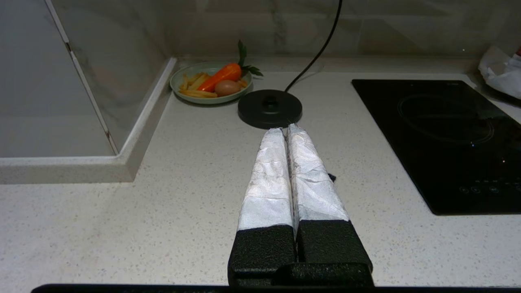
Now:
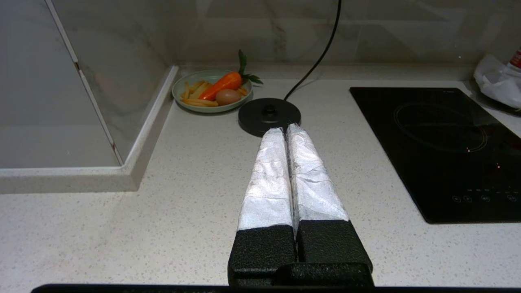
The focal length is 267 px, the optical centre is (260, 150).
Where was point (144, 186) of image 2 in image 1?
[140, 177]
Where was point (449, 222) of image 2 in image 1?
[457, 214]
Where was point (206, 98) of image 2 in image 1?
[205, 89]
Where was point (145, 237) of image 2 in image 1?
[141, 228]
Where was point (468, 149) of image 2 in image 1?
[472, 143]
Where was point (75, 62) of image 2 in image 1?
[66, 43]
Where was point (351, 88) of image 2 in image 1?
[353, 81]
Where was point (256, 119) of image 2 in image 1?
[256, 110]
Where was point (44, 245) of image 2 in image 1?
[35, 236]
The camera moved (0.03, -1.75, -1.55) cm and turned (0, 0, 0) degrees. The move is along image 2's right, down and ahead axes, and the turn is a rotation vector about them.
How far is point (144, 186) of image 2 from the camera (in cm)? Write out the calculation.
Same point in image 1: (140, 177)
Lens distortion: small
Corrected for the turn = (140, 177) rotated by (0, 0, 0) degrees = (140, 177)
Parallax in y = 177 - 186 = -9 px, too small to triangulate
Depth by eye ≈ 45.7 cm
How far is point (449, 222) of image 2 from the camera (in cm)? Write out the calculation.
Same point in image 1: (457, 214)
Lens distortion: small
Corrected for the turn = (457, 214) rotated by (0, 0, 0) degrees = (457, 214)
Parallax in x = 457 - 449 = 8 px, too small to triangulate
Depth by eye ≈ 40.9 cm
